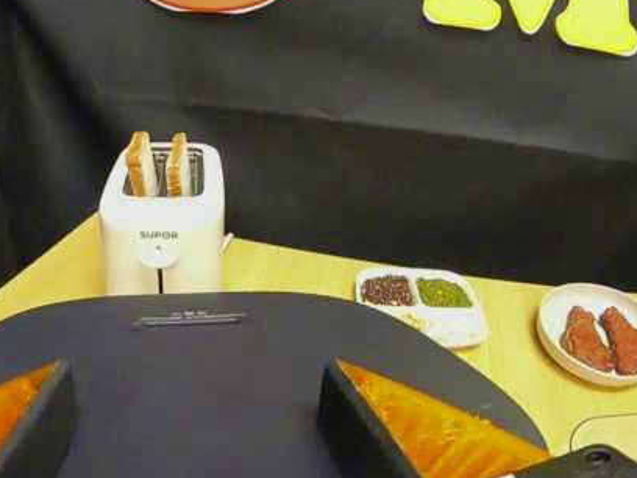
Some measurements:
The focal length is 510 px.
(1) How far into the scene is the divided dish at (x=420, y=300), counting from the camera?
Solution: 59.6 centimeters from the camera.
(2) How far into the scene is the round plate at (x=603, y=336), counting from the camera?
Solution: 54.9 centimeters from the camera.
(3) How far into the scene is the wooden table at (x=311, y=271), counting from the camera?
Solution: 65.6 centimeters from the camera.
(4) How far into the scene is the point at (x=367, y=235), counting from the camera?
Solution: 78.1 centimeters from the camera.
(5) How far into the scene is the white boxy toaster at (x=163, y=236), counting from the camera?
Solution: 41.2 centimeters from the camera.
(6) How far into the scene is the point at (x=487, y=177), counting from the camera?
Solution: 71.8 centimeters from the camera.
